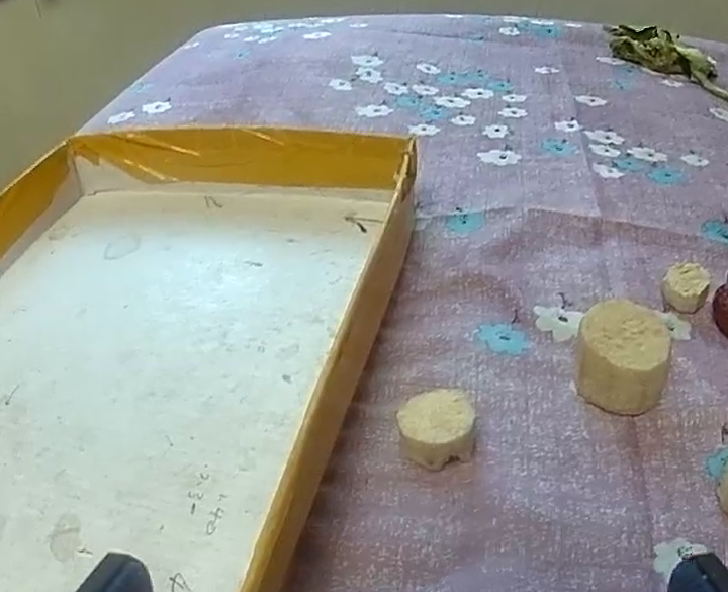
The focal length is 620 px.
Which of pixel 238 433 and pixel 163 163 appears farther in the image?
pixel 163 163

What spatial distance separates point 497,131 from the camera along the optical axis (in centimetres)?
41.4

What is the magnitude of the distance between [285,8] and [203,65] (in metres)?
0.801

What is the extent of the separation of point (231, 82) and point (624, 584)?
483 millimetres

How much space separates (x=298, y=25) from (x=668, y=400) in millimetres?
577

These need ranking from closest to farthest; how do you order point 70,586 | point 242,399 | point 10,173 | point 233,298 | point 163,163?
point 70,586
point 242,399
point 233,298
point 163,163
point 10,173

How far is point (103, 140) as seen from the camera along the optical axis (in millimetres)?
363

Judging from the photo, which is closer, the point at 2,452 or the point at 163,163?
the point at 2,452

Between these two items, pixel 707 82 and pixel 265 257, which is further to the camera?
pixel 707 82

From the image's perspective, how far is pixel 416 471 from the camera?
8.23 inches

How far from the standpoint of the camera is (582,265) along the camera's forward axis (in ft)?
0.942

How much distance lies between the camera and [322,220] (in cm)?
33.4

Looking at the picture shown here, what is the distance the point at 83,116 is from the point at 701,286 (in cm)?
156.9

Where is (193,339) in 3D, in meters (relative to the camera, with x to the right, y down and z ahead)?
(-0.076, 0.018, 0.269)

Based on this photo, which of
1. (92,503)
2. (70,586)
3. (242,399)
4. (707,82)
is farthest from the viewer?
(707,82)

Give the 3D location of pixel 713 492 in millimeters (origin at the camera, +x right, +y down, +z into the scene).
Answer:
(125, 67, 189)

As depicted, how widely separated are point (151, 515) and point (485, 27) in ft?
1.915

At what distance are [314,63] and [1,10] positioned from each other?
4.263 ft

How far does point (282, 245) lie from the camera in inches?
12.54

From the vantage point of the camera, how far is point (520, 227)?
30.7cm

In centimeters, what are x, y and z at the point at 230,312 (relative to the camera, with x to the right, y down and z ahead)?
(-6.1, 0.7, 28.1)

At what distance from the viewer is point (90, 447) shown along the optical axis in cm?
22.4

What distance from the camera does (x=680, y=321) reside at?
0.836 ft
